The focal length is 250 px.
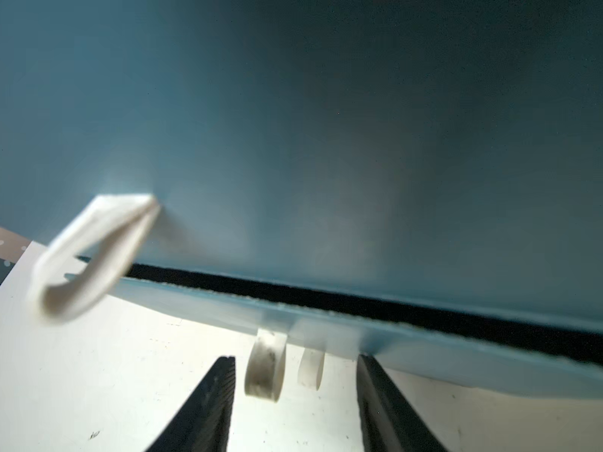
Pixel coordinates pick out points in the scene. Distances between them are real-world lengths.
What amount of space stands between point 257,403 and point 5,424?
0.28 meters

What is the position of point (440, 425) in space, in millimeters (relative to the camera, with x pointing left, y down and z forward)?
(-85, 115, 161)

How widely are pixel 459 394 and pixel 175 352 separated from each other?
227 millimetres

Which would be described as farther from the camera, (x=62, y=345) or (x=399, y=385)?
(x=62, y=345)

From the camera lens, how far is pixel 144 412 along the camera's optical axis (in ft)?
0.70

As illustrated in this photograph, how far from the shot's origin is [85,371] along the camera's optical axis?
247 millimetres

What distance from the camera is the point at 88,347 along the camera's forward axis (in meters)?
0.26

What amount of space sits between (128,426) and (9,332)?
24.4 centimetres

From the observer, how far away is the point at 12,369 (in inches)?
10.81

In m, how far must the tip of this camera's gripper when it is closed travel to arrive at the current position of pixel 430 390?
0.13

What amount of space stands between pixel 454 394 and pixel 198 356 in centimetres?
19.9

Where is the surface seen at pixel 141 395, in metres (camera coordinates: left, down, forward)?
(0.143, 0.141, 0.220)

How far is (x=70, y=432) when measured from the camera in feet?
0.73

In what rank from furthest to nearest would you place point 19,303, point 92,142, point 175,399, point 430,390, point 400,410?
point 19,303 → point 175,399 → point 430,390 → point 400,410 → point 92,142

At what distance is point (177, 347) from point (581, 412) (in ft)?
0.94

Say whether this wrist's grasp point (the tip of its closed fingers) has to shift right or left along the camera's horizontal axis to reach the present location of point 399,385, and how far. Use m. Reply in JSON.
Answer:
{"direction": "right", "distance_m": 0.070}

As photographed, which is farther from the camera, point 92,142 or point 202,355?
point 202,355

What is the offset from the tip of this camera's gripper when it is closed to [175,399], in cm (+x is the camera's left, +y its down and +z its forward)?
(10.4, 8.7, 11.6)

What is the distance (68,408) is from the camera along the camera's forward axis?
9.16 inches

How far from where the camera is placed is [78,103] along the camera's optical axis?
0.04 m

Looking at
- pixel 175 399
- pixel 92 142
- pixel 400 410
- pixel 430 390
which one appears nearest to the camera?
pixel 92 142

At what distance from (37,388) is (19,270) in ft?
0.69

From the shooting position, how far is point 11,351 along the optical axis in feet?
0.95

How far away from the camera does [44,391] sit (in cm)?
24.9

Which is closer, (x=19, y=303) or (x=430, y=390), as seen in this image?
(x=430, y=390)

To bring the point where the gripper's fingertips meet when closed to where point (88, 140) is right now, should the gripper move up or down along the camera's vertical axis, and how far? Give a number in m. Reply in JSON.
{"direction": "up", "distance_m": 0.064}

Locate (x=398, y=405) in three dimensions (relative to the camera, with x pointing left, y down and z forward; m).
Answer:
(-0.026, 0.046, 0.071)
